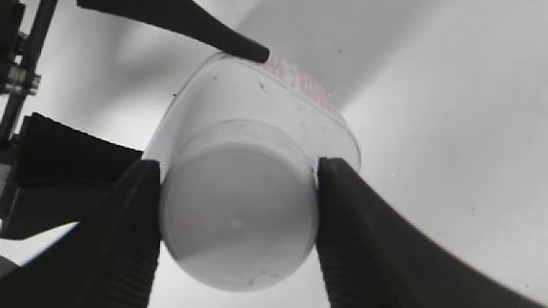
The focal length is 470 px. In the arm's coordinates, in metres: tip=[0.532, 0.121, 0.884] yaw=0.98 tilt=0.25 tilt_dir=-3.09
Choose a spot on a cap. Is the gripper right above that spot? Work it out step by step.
Cap: pixel (238, 213)
Spot straight below the gripper: (240, 194)
Gap right in the picture ≈ 0.001 m
Gap up in the picture ≈ 0.001 m
Picture right, in the arm's axes = (cos(yaw), sin(yaw)) = (cos(0.98), sin(0.98)) = (0.557, 0.830)
Picture up, in the arm's axes = (-sin(yaw), cos(yaw)) = (-0.830, 0.557)
Move = gap right · picture right + gap up · picture up = 0.001 · (0.557, 0.830) + 0.001 · (-0.830, 0.557) = (0.000, 0.001) m
New position = tip + move = (0.532, 0.121) + (0.000, 0.001) = (0.532, 0.122) m
Length of the move = √(0.000² + 0.001²) = 0.001 m
Lined up (within 0.02 m)? 0.001 < 0.02, so yes
